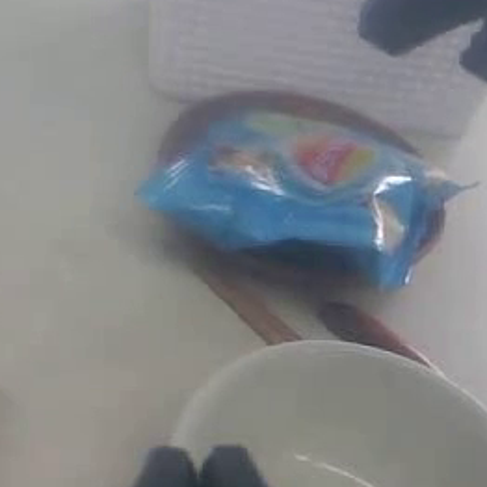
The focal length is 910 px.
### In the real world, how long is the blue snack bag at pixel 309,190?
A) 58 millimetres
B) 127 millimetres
B) 127 millimetres

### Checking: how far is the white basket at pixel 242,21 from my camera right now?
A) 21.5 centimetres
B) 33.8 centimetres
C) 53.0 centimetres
C) 53.0 centimetres

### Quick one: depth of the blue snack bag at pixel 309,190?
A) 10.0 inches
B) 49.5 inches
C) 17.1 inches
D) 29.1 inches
C) 17.1 inches

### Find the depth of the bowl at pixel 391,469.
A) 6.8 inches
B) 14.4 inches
B) 14.4 inches

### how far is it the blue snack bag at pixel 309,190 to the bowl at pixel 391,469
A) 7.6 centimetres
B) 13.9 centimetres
B) 13.9 centimetres

